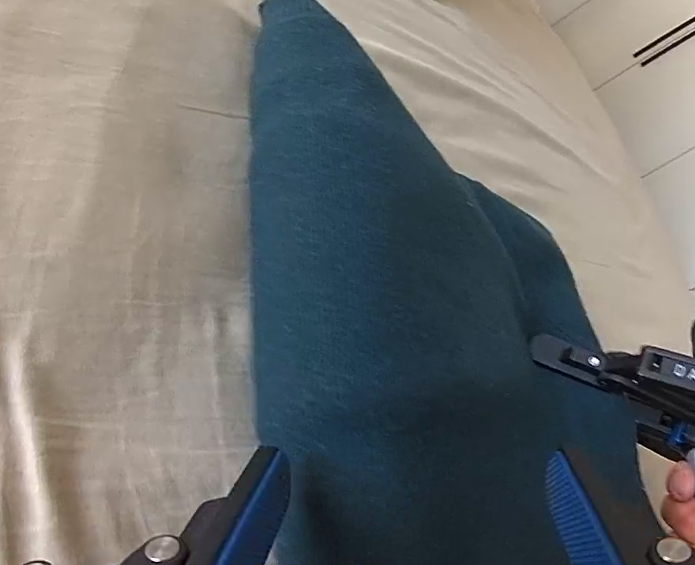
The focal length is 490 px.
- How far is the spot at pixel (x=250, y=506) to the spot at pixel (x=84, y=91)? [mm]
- 174 mm
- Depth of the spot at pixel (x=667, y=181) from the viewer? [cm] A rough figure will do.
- 145 cm
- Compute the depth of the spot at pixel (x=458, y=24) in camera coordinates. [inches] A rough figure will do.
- 21 in
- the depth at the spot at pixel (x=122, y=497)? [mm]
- 119 mm
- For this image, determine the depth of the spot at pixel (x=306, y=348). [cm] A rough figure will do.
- 15 cm
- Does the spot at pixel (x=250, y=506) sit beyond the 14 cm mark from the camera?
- no
